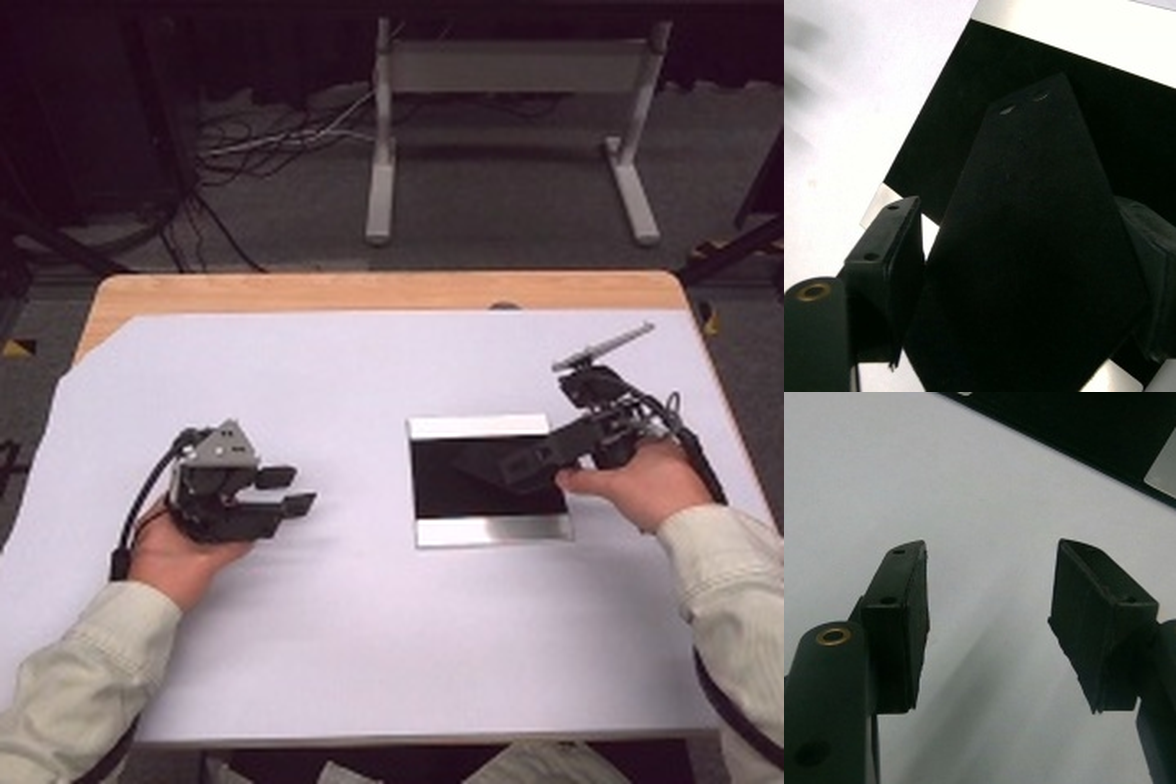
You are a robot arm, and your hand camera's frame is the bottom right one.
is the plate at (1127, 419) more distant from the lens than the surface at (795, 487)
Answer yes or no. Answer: yes
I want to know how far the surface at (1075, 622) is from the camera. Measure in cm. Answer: The surface at (1075, 622) sits about 9.6 cm away.
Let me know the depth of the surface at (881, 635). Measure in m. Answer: The depth is 0.078 m.
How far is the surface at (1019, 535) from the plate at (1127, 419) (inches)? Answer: About 4.4 in, straight-line.
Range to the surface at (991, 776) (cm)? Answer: Roughly 11.6 cm from the viewpoint.
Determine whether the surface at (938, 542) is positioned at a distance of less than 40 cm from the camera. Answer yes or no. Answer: yes
